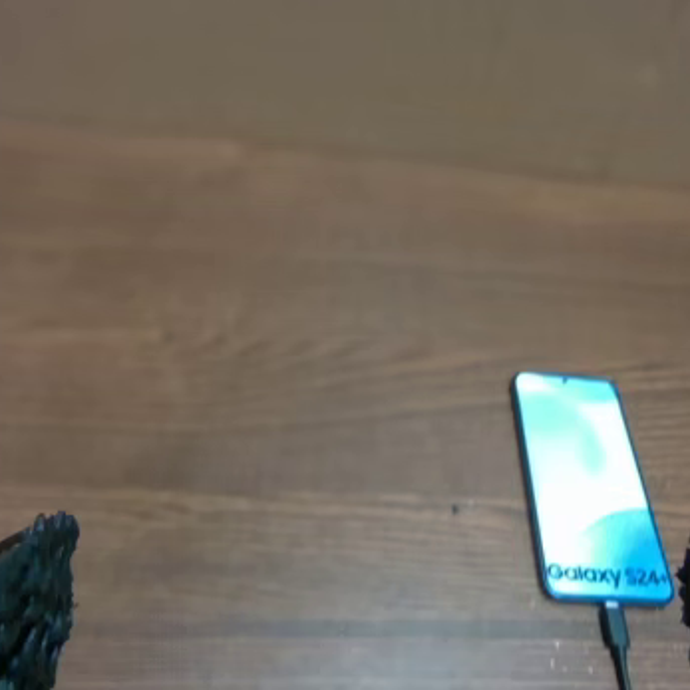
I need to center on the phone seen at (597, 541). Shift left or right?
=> right
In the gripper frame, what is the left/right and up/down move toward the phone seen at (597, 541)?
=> right: 122 millimetres and down: 198 millimetres
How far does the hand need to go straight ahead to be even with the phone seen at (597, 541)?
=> ~209 millimetres
